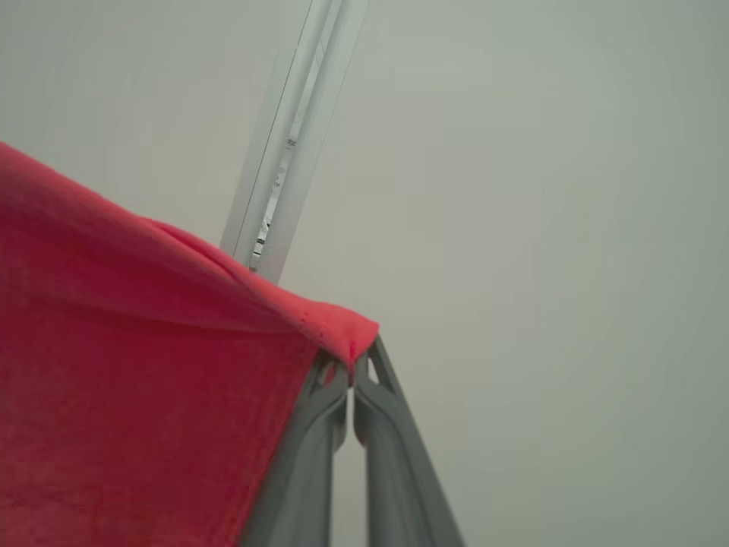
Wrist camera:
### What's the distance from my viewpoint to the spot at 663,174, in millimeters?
402 millimeters.

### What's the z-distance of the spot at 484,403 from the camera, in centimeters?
41.5 centimeters.

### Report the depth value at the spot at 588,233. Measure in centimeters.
40.9 centimeters.

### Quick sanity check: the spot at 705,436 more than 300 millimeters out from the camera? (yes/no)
Yes.

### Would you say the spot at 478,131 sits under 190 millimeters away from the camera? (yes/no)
No.

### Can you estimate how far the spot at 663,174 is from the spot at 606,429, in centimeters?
27.5 centimeters.

